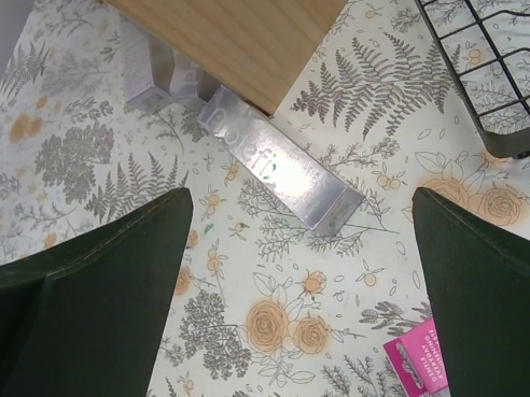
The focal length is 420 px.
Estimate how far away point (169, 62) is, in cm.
48.9
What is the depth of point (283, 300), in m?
0.347
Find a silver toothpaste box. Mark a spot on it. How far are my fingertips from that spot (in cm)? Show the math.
Where the fingertips would meet: at (300, 198), depth ≈ 14.9 cm
Silver toothpaste box: at (319, 198), depth ≈ 31.8 cm
Ahead = object depth - fingertip depth = 31.8 - 14.9 = 16.9 cm
Right of the fingertips ≈ 1.3 cm
Down from the fingertips ≈ 2.2 cm
Distance = sqrt(ahead^2 + right^2 + down^2) = sqrt(16.9^2 + 1.3^2 + 2.2^2) = 17.1 cm
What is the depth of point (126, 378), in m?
0.096
